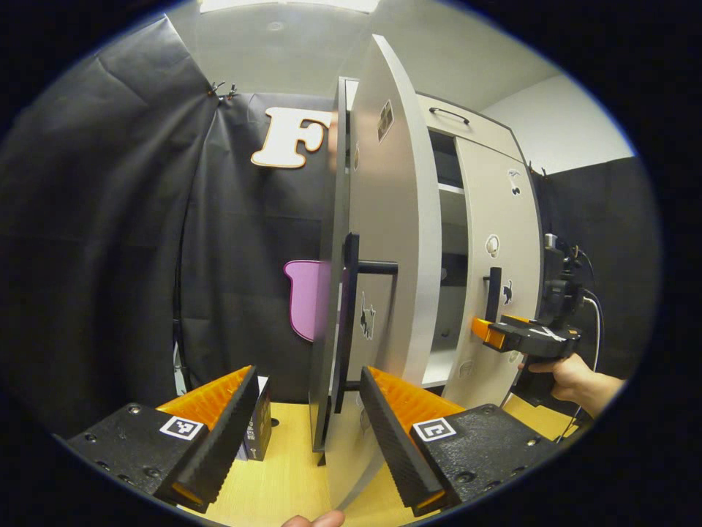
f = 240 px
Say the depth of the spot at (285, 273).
63.6 cm.
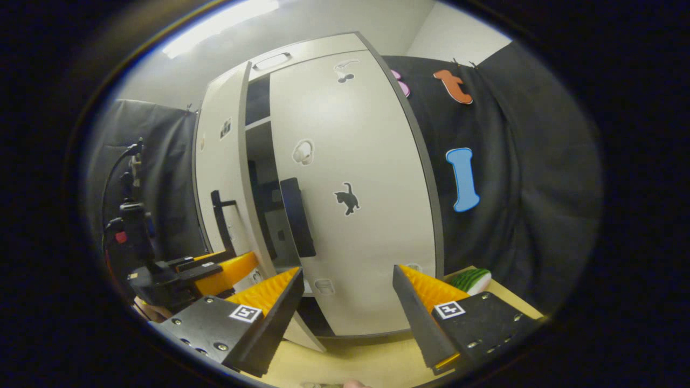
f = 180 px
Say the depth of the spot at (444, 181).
61.2 cm.
